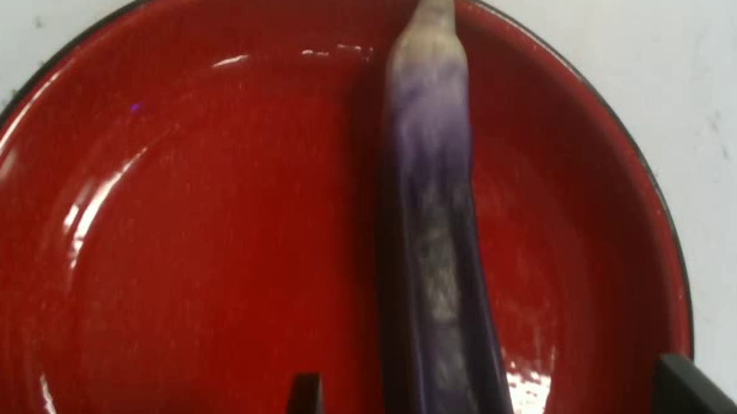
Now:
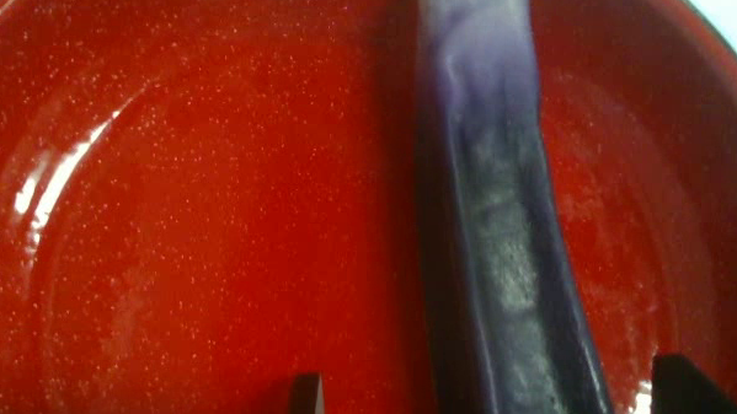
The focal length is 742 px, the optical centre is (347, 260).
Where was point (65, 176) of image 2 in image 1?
[102, 197]
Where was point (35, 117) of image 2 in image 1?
[81, 151]
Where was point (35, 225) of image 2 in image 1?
[76, 236]
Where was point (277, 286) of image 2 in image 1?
[264, 292]
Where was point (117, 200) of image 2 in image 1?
[141, 218]
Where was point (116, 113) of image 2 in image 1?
[144, 149]
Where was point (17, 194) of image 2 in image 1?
[65, 211]
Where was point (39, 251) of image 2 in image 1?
[79, 256]
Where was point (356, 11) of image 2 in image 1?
[337, 76]
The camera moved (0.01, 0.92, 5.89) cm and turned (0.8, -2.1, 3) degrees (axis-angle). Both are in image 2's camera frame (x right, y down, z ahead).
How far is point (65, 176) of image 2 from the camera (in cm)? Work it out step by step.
Same point in image 1: (102, 197)
Lens distortion: small
Without the rotation = (102, 197) rotated by (-0.8, 2.1, -3) degrees = (129, 220)
Disparity in x = 129 - 65 = 64 px
Pixels from centre = 129 - 347 = -218 px
Depth = (focal length * move right - pixels from centre * move ahead) / disparity = (742 * 0.01 - (-218) * 5.89) / 64 = (7.42 - (-1284.02)) / 64 = 1291.44 / 64 = 20.2 cm
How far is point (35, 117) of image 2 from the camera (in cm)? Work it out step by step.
Same point in image 1: (81, 151)
Lens distortion: small
Without the rotation = (81, 151) rotated by (-0.8, 2.1, -3) degrees = (107, 176)
Disparity in x = 107 - 35 = 72 px
Pixels from centre = 107 - 347 = -240 px
Depth = (focal length * move right - pixels from centre * move ahead) / disparity = (742 * 0.01 - (-240) * 5.89) / 72 = (7.42 - (-1413.6)) / 72 = 1421.02 / 72 = 19.7 cm
